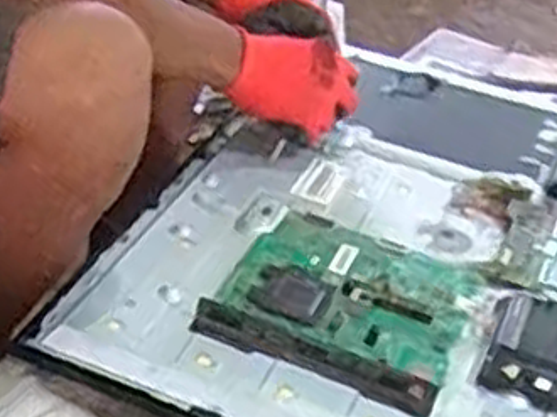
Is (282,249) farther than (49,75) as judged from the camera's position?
Yes

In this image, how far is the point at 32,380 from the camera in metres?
0.814

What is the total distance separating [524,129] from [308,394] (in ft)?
1.751

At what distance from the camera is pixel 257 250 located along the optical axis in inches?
37.56

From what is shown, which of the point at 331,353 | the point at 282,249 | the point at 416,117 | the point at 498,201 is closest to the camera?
the point at 331,353

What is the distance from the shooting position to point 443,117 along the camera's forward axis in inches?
48.75

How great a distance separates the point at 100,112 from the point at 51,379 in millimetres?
209

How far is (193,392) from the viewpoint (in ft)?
2.678

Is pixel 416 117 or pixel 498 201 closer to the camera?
pixel 498 201

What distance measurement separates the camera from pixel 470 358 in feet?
2.884

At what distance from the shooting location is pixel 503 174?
1142mm

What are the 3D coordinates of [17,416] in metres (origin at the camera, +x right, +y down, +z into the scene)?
(-0.194, 0.155, 0.788)

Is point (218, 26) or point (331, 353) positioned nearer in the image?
point (331, 353)

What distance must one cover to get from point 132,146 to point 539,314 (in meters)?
0.375

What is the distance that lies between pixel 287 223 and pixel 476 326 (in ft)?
0.656

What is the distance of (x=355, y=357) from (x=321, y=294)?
2.93 inches

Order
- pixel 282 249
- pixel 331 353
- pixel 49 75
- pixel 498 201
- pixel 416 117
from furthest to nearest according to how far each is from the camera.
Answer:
pixel 416 117 > pixel 498 201 > pixel 282 249 > pixel 331 353 > pixel 49 75

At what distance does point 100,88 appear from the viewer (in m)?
0.782

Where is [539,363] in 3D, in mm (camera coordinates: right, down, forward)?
(205, 123, 875)

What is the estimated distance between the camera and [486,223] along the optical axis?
3.502ft

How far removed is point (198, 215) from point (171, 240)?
55mm

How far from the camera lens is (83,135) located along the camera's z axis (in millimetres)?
785

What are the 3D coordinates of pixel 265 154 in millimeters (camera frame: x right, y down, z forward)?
(-13, -55, 1102)
